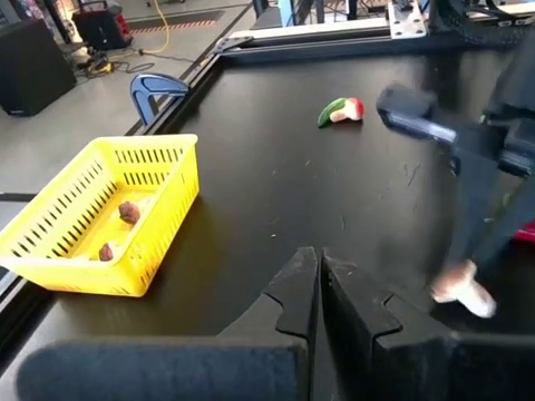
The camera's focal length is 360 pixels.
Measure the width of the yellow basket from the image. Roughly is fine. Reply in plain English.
Somewhere near 5 inches.
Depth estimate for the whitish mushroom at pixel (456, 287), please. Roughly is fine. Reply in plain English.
It's about 8 inches away.
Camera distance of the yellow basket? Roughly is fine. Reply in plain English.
14 inches.
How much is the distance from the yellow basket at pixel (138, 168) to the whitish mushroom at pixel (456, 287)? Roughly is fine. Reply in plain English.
~12 inches
